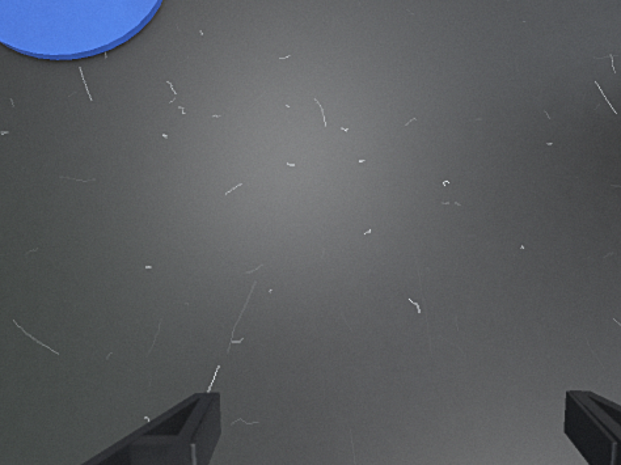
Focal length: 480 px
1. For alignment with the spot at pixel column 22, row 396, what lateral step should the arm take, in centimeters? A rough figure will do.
Probably 13 cm left.
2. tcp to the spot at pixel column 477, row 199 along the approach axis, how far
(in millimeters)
Roughly 120 mm.
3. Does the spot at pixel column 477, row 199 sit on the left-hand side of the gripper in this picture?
Nope
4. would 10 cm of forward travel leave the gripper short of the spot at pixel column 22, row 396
Nope
